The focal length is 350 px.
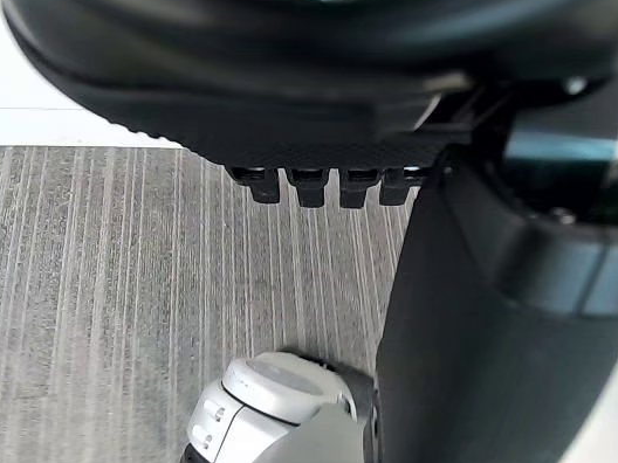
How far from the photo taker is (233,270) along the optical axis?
604mm

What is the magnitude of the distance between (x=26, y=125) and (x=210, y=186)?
30.4cm

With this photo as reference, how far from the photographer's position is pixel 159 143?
0.680 metres

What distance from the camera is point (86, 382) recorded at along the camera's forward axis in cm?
51.2

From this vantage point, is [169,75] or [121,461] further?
[121,461]

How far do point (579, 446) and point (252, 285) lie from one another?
0.486 metres

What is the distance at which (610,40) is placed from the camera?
0.040m

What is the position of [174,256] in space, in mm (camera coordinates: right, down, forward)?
(-227, 44, 602)

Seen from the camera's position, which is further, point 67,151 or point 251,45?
point 67,151

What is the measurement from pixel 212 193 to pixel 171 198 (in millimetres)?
70

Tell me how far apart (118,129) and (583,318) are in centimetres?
72.5

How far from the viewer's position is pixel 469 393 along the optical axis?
0.153 feet

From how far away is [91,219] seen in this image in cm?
61.0

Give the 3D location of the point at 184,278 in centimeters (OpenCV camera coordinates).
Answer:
(-20.8, 8.0, 58.9)

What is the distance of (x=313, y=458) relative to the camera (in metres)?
0.128

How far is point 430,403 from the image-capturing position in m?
0.052

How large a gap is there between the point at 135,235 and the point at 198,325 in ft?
0.624

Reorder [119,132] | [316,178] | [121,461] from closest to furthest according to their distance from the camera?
[316,178] < [121,461] < [119,132]

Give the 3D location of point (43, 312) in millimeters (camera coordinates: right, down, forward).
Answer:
(-404, 125, 543)

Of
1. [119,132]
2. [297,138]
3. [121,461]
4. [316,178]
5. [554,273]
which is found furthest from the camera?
[119,132]

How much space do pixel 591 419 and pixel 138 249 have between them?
2.156ft

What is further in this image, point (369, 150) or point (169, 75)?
point (369, 150)

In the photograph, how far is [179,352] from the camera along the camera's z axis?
543mm
